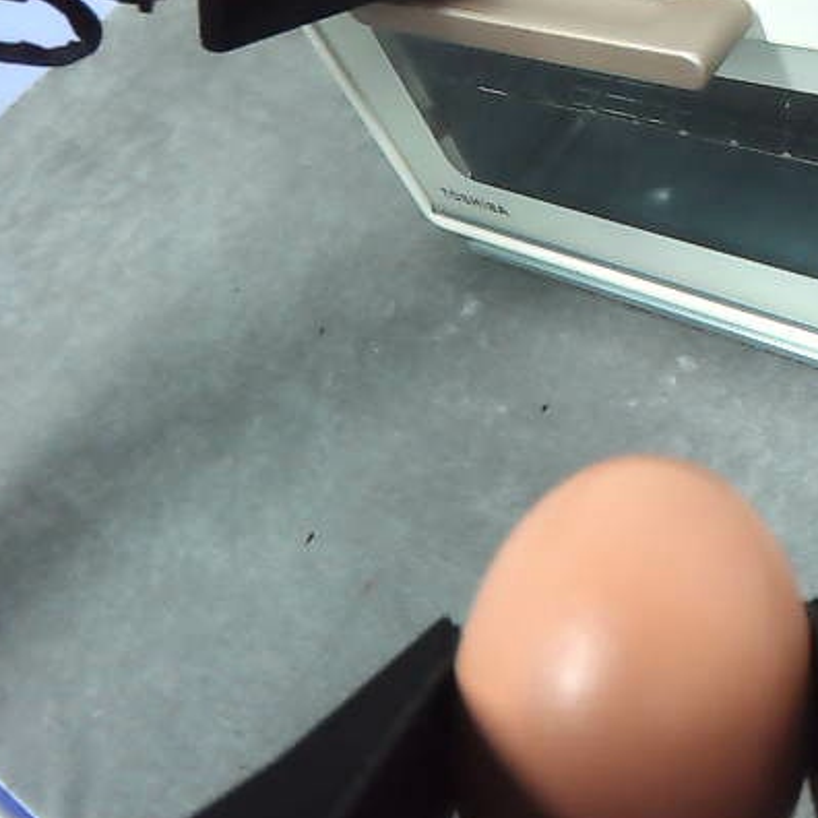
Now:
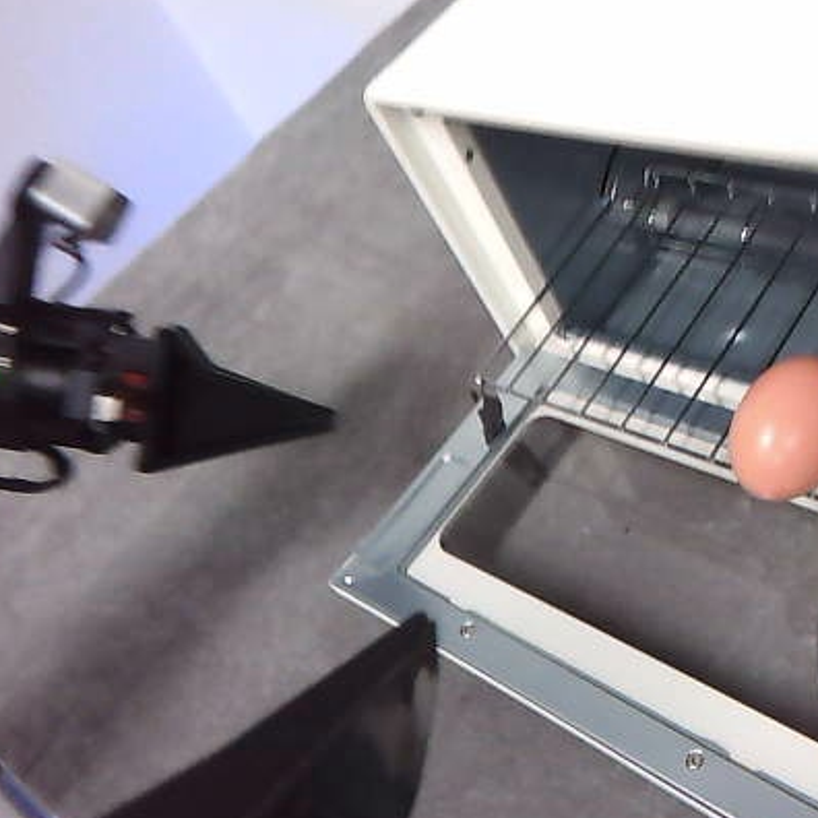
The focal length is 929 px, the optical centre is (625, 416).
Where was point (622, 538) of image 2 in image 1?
[539, 416]
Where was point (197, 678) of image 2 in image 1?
[82, 574]
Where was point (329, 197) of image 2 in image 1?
hidden
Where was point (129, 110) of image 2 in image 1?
out of view
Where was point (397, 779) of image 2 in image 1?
on the gripper
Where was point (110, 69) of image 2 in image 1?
out of view
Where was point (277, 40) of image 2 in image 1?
out of view
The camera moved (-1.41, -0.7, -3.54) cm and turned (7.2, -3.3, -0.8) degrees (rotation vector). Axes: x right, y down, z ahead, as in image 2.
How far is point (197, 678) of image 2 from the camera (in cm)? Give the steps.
In image 1: (82, 574)
Lens distortion: small
Corrected for the turn = (82, 574) rotated by (-7.2, 3.3, 0.8) degrees = (134, 683)
Shift in x = 134 - 197 = -63 px
Pixels from centre = 134 - 625 = -491 px
Depth = (focal length * move right - pixels from centre * move ahead) / shift = (929 * (-1.41) - (-491) * (-3.54)) / (-63) = (-1309.89 - 1738.14) / (-63) = -3048.03 / (-63) = 48.4 cm
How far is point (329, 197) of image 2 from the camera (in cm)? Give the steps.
In image 1: hidden, so can't triangulate
Depth by eye ≈ 75.5 cm
